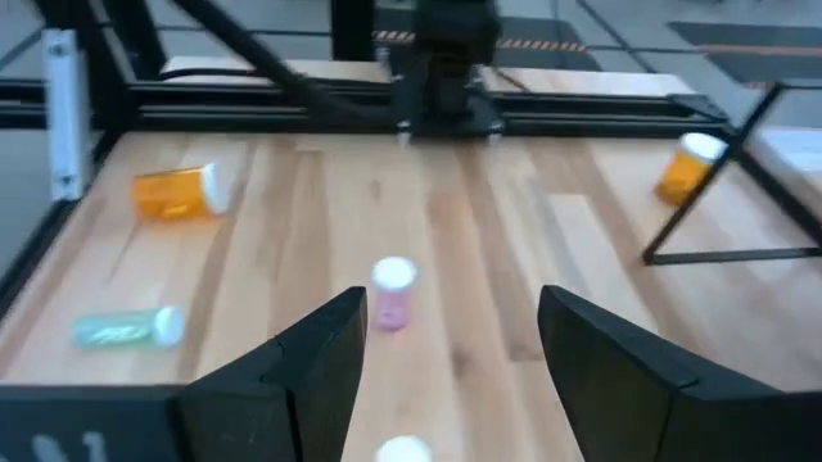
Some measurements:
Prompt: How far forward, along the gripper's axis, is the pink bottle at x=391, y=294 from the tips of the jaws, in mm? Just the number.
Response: 154

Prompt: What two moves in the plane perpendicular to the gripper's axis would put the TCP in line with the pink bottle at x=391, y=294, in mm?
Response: left 28, down 82

